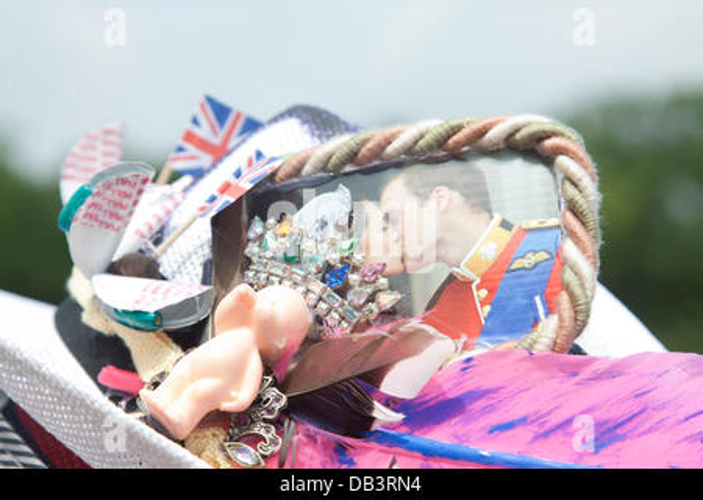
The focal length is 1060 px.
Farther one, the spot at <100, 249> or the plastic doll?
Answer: The spot at <100, 249>, it's more distant.
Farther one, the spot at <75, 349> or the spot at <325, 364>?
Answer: The spot at <75, 349>, it's more distant.
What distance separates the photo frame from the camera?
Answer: Around 41.5 centimetres.
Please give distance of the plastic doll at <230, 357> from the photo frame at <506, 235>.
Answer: 11.7 centimetres
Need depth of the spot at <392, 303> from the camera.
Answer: The depth is 41.4 centimetres.
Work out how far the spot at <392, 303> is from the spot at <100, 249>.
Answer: Approximately 13.0 centimetres.
